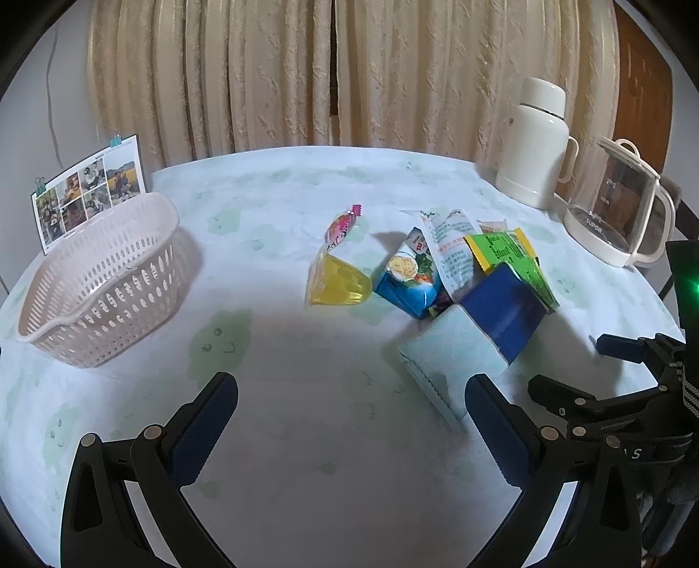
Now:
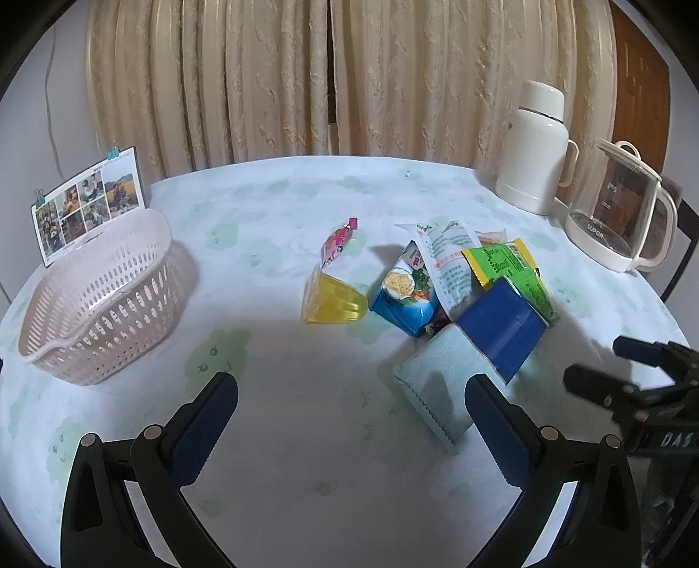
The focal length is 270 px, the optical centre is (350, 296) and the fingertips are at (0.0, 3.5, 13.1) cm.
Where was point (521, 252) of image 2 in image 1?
[521, 241]
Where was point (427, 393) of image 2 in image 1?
[432, 370]
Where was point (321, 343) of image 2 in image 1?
[325, 324]
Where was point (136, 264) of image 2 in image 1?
[139, 248]
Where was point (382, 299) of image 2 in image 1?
[386, 281]
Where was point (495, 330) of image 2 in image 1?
[497, 312]
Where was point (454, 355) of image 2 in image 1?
[457, 335]
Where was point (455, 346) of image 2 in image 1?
[458, 326]
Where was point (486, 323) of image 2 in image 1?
[488, 306]
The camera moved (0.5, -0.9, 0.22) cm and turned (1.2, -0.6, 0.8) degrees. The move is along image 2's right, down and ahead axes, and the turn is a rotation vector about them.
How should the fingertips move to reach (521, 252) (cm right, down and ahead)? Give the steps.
Match in image 1: (521, 241)
Lens distortion: too large to triangulate
Depth ≈ 22.1 cm
Right of the camera ≈ 16.6 cm
Down from the camera ≈ -4.3 cm
From the fingertips = (right, down, depth) − fingertips = (16.6, -4.3, 22.1) − (0.0, 3.5, 13.1) = (16.6, -7.8, 9.0) cm
If I closed now, would that point be between the fingertips? no
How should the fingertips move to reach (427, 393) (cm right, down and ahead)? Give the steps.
Match in image 1: (432, 370)
Lens distortion: too large to triangulate
Depth ≈ 13.1 cm
Right of the camera ≈ 4.1 cm
Down from the camera ≈ 5.1 cm
From the fingertips = (right, down, depth) − fingertips = (4.1, 5.1, 13.1) − (0.0, 3.5, 13.1) = (4.1, 1.6, 0.0) cm
If I closed now, would that point be between the fingertips? maybe
